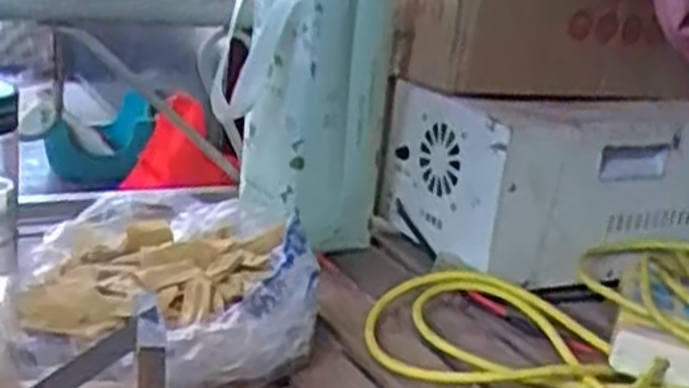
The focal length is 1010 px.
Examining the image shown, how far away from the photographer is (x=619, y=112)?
986 mm

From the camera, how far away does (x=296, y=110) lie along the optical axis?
0.984 m

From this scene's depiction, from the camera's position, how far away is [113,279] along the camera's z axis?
786 millimetres

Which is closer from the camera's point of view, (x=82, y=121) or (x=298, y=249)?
(x=298, y=249)

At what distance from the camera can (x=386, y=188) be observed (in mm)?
1091

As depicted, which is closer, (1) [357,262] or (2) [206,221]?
(2) [206,221]

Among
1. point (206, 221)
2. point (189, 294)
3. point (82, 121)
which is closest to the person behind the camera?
point (189, 294)

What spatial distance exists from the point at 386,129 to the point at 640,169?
26.6cm

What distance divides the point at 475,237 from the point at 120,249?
1.106 feet

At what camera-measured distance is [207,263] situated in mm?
847

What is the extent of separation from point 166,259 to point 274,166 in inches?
7.97

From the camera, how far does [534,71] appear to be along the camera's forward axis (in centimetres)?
101.9

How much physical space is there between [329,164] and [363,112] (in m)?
0.061

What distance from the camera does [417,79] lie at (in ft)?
3.357

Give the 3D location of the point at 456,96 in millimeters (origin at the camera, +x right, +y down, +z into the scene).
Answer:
(110, -97, 999)

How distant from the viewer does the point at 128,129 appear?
2512mm

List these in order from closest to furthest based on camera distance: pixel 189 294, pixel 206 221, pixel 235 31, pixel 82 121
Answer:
pixel 189 294 → pixel 206 221 → pixel 235 31 → pixel 82 121

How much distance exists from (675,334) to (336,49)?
404 mm

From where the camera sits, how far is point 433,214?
1019mm

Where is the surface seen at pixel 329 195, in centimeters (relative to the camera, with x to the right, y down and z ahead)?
(-1.5, 0.2, 101.9)

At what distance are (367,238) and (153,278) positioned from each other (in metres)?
0.326

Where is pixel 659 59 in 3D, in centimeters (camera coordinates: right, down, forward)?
(34.1, -14.6, 109.1)

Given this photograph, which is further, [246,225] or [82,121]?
[82,121]
